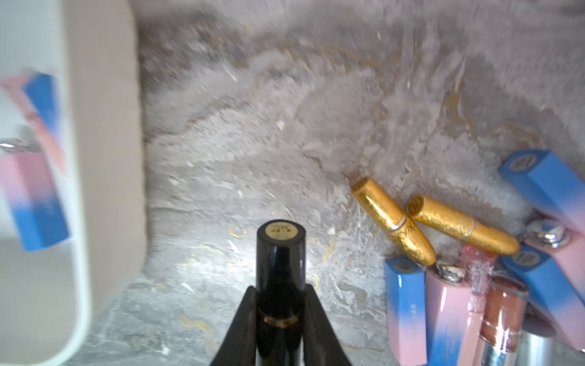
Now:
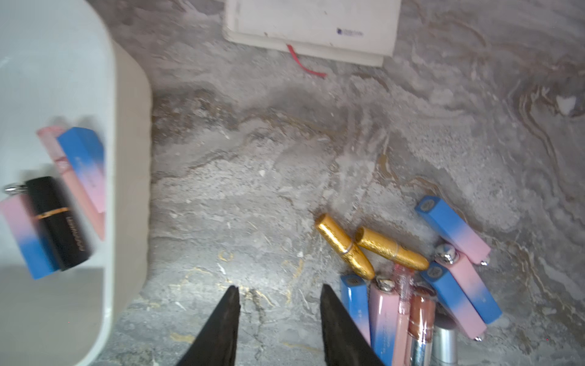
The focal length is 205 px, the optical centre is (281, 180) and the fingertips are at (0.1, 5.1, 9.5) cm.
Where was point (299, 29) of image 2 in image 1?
out of view
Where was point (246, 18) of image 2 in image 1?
out of view
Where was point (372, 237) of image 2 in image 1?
[435, 208]
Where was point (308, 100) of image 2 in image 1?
[344, 16]
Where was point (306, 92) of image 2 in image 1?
[341, 4]
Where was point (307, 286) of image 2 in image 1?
[340, 271]
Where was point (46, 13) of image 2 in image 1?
out of view
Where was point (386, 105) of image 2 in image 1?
[463, 16]
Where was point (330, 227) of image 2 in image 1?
[373, 196]
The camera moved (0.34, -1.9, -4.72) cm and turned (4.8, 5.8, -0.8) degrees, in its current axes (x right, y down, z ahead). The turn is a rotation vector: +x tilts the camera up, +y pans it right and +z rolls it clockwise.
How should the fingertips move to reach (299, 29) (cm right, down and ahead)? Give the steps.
Match in image 1: out of view, so can't triangulate
Depth by eye ≈ 17.8 cm
Right of the camera ≈ 1.6 cm
Down from the camera ≈ -12.3 cm
From the fingertips = (right, down, depth) − fingertips = (1.6, -12.3, 17.8) − (0.1, 5.1, 9.5) = (1.5, -17.4, 8.3) cm
Between the fingers? no
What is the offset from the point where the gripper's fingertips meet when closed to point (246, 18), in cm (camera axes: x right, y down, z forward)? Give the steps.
Match in image 1: out of view, so can't triangulate
Depth by eye ≈ 17.5 cm
Right of the camera ≈ -2.9 cm
Down from the camera ≈ -13.0 cm
From the fingertips = (right, down, depth) − fingertips = (-2.9, -13.0, 17.5) − (0.1, 5.1, 9.5) = (-3.0, -18.1, 8.0) cm
Between the fingers? no
